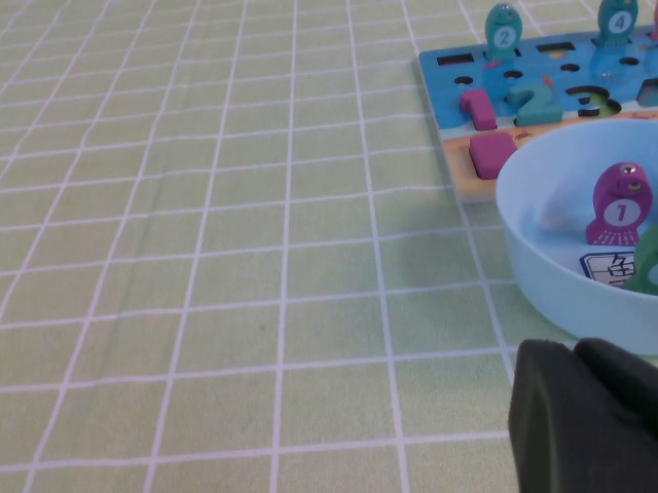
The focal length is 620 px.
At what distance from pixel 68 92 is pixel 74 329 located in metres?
0.274

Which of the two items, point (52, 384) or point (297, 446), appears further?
point (52, 384)

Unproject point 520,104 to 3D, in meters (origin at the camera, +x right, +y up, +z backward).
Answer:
(0.120, 0.094, -0.397)

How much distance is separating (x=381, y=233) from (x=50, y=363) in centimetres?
17.2

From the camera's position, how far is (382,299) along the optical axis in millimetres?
295

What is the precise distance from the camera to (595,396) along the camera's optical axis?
0.088m

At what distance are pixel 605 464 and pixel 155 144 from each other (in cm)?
39.9

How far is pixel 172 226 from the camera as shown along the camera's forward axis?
14.02 inches

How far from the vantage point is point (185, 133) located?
434mm

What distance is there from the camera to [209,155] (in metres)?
0.408

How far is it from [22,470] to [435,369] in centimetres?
17.1

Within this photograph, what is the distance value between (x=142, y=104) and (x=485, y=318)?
0.320 metres

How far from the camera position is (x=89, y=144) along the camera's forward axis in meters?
0.438

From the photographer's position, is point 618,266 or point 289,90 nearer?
point 618,266

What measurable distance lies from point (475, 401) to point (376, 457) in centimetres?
4.6

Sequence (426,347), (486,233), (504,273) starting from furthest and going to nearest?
(486,233), (504,273), (426,347)

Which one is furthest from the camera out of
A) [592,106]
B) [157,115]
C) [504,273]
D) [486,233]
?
[157,115]

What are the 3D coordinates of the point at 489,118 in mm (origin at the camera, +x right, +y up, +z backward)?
(95, 81, -376)

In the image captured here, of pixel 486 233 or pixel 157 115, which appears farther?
pixel 157 115

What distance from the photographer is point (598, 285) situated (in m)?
0.225

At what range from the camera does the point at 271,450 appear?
0.796ft

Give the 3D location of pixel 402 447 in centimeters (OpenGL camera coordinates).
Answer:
(2.7, -7.3, -23.7)

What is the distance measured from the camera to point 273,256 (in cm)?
32.7
